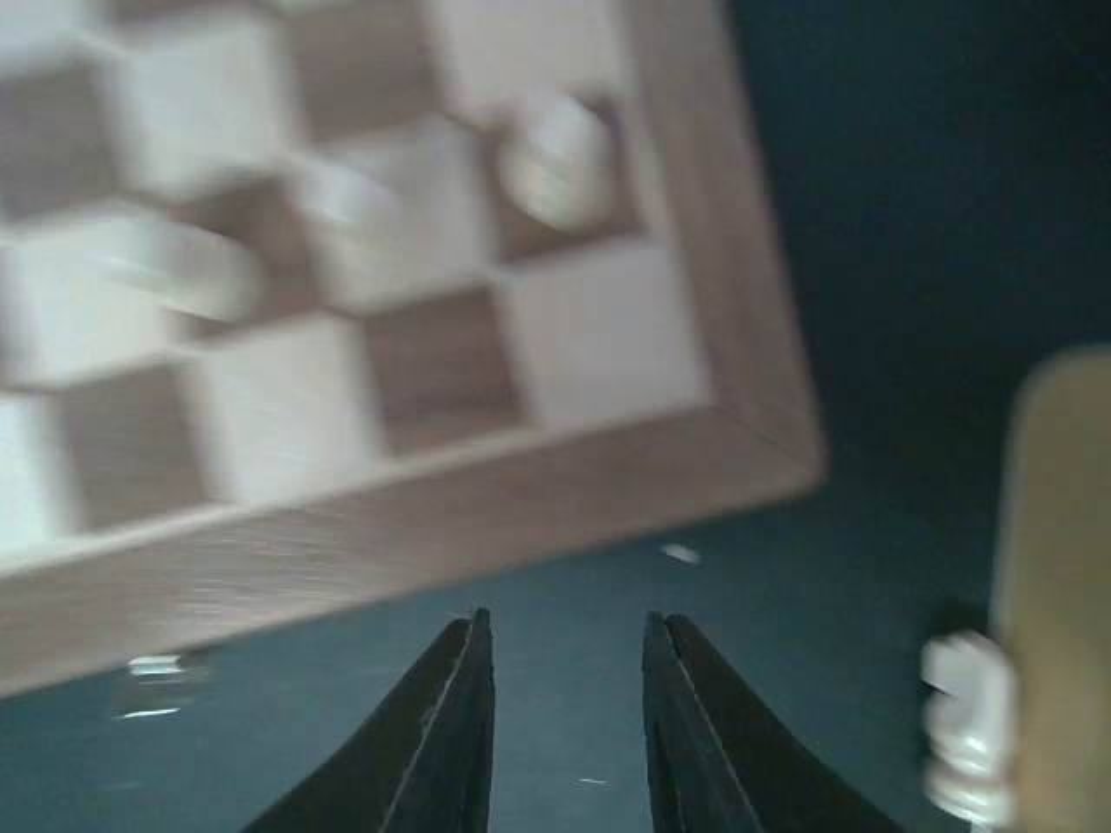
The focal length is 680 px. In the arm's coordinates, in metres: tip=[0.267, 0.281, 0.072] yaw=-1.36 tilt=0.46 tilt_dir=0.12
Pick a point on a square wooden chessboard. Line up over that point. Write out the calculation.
Square wooden chessboard: at (545, 391)
Going straight down, the gripper lands at: (554, 564)
Error right in the picture: about -0.002 m
Error up in the picture: about 0.038 m
Picture right, in the arm's axes = (cos(yaw), sin(yaw)) = (cos(-1.36), sin(-1.36)) = (0.209, -0.978)
Picture up, in the arm's axes = (-sin(yaw), cos(yaw)) = (0.978, 0.209)
Move = error right * picture right + error up * picture up = -0.002 * (0.209, -0.978) + 0.038 * (0.978, 0.209) = (0.037, 0.010) m
New position = tip + move = (0.267, 0.281) + (0.037, 0.010) = (0.304, 0.291) m
Length of the move = sqrt(0.037^2 + 0.010^2) = 0.038 m
Lined up to begin with (within 0.02 m)? 0.038 >= 0.02, so no
